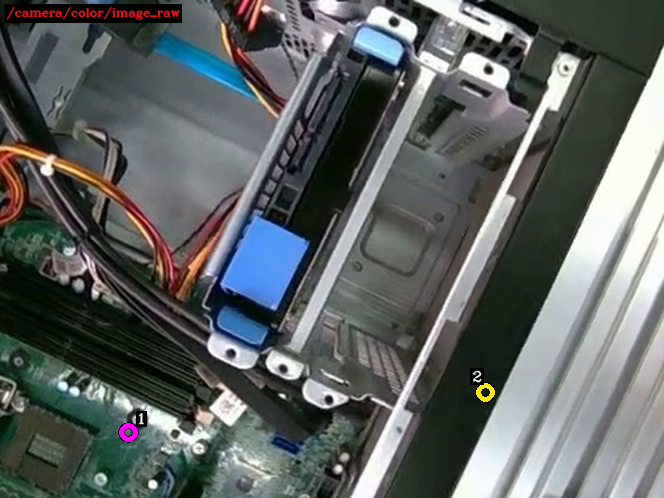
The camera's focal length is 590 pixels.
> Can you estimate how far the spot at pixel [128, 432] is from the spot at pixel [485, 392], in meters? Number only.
0.237
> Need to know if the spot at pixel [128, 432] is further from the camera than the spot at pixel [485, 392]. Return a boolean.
true
